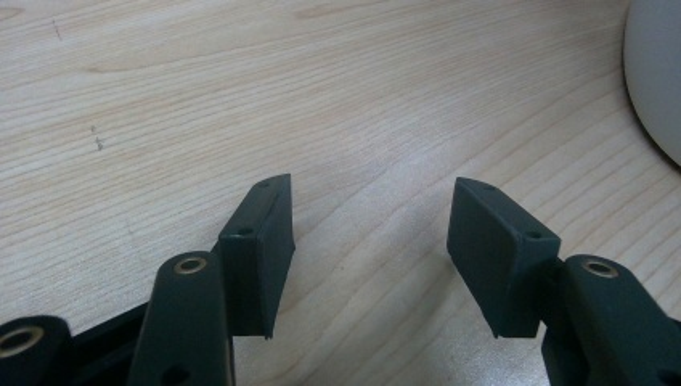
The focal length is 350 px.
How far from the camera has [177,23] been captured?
0.159m

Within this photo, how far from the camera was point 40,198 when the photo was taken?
0.112 m

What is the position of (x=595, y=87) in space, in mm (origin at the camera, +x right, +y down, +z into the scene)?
(117, -49, 159)

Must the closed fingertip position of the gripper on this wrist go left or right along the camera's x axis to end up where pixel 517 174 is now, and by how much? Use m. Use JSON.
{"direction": "right", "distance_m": 0.057}

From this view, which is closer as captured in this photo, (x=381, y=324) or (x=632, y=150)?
(x=381, y=324)

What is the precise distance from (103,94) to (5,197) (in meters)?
0.049

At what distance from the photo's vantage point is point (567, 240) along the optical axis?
119 millimetres

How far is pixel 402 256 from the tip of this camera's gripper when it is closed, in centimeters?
1.6

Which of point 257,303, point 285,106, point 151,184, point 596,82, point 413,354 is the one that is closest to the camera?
point 257,303

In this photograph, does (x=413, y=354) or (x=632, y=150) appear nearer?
(x=413, y=354)

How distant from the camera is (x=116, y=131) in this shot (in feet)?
0.418

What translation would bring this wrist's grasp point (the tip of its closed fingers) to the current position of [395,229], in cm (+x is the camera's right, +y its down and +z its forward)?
(0.9, 0.4, 0.3)

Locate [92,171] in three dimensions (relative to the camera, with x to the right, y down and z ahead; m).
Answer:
(-0.085, -0.008, 0.118)

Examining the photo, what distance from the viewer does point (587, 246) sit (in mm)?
118

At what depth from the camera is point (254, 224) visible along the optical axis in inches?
2.86

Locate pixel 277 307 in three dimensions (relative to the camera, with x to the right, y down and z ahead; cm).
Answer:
(-1.5, 2.6, 7.9)

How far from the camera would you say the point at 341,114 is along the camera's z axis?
13.9 centimetres

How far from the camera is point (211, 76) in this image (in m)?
0.144

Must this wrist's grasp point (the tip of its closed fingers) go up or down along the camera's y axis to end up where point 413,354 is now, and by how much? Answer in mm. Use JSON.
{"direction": "down", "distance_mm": 38}

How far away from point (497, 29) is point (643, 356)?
0.170 m

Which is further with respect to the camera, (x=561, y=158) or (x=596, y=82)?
(x=596, y=82)

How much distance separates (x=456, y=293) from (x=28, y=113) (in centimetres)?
16.4

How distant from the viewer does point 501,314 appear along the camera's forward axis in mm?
74

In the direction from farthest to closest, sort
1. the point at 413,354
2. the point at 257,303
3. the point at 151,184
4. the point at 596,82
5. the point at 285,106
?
the point at 596,82 > the point at 285,106 > the point at 151,184 > the point at 413,354 > the point at 257,303

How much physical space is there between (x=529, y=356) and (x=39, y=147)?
0.569 ft

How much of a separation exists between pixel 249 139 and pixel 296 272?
0.054m

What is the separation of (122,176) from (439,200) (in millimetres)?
110
